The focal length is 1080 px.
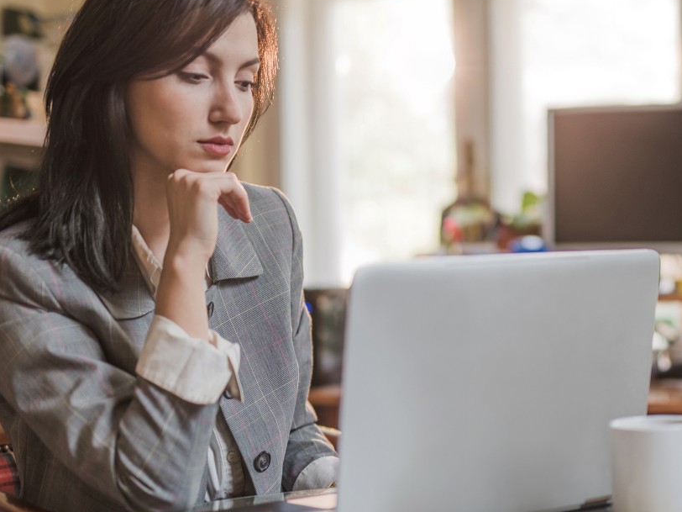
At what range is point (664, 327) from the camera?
2646 millimetres

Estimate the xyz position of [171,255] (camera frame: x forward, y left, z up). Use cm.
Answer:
(105, 17, 0)

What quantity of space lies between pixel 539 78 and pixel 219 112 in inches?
93.4

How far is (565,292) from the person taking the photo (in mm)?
875

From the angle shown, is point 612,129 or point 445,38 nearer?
point 612,129

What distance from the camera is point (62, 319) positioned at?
1.09 meters

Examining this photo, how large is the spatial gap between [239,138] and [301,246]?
0.95ft

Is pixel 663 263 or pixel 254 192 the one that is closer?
pixel 254 192

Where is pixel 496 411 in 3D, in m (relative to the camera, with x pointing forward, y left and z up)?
(0.86, -0.12, -0.12)

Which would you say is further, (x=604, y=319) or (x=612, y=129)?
(x=612, y=129)

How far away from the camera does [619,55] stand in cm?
326

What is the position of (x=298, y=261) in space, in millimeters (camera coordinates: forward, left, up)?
(1423, 56, -7)

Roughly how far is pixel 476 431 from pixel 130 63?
0.55 m

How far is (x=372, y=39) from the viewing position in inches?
141

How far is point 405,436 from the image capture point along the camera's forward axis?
813 mm

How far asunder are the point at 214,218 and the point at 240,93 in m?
0.18

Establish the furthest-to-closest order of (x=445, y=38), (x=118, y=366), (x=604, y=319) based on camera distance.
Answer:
1. (x=445, y=38)
2. (x=118, y=366)
3. (x=604, y=319)

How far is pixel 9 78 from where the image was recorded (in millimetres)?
2541

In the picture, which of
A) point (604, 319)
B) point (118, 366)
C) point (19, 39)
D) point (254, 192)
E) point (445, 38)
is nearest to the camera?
point (604, 319)

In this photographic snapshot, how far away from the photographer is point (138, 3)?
1144mm

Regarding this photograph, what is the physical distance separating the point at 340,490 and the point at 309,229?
2.92 metres

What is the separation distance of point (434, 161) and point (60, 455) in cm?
260

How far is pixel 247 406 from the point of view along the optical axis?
1.23 metres
